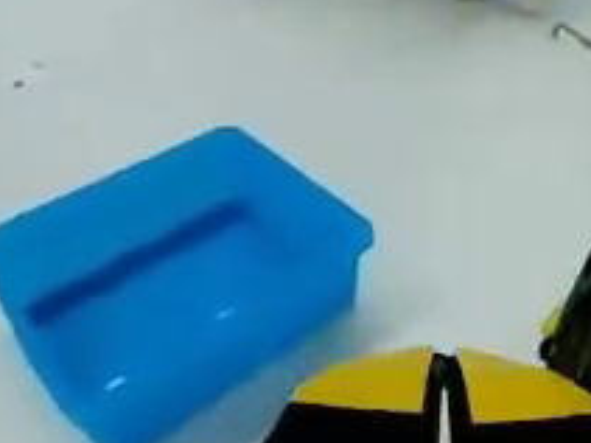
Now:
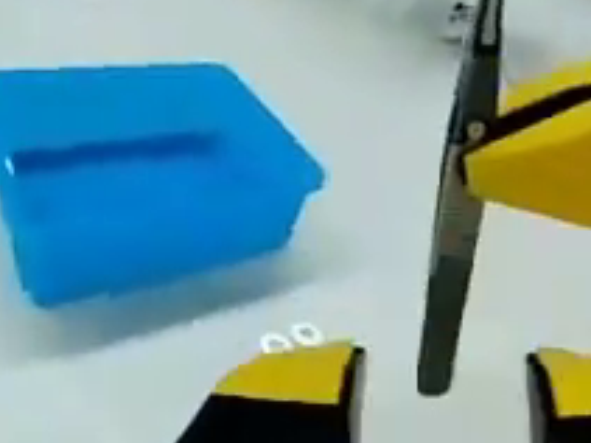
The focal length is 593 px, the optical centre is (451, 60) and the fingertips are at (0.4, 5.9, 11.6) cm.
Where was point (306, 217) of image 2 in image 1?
[366, 277]
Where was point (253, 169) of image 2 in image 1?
[294, 237]
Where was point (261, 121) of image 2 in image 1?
[290, 180]
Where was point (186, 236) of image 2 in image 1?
[243, 346]
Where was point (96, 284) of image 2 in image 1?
[170, 420]
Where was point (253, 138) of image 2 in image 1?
[285, 201]
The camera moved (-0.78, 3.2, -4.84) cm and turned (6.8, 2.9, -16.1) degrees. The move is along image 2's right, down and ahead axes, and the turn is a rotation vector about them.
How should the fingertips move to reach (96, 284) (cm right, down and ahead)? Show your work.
Same point in image 1: (170, 420)
Lens distortion: too large to triangulate
Depth ≈ 21.9 cm
Right of the camera ≈ -16.0 cm
Down from the camera ≈ 10.1 cm
Offset = (right, down, depth) - fingertips = (-16.0, 10.1, 21.9) - (0.4, 5.9, 11.6) = (-16.4, 4.2, 10.3) cm
Would closing now pinch that exact spot? no
